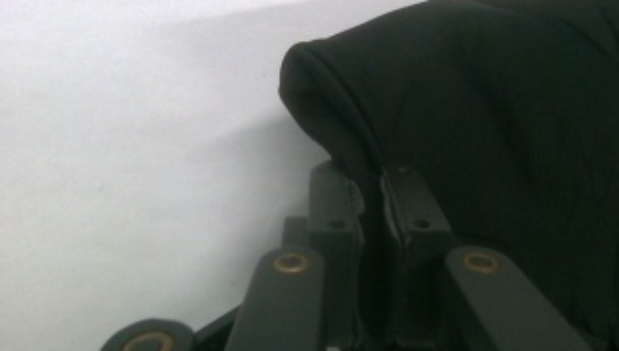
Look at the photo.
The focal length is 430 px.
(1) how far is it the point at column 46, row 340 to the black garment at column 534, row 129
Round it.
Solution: about 17 centimetres
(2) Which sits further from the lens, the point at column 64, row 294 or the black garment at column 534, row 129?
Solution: the black garment at column 534, row 129
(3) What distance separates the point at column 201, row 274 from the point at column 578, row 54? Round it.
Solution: about 17 centimetres
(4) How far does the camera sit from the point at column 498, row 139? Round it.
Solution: about 16 centimetres
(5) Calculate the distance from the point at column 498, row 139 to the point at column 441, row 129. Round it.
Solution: about 3 centimetres
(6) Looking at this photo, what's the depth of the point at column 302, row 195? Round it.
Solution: about 13 centimetres
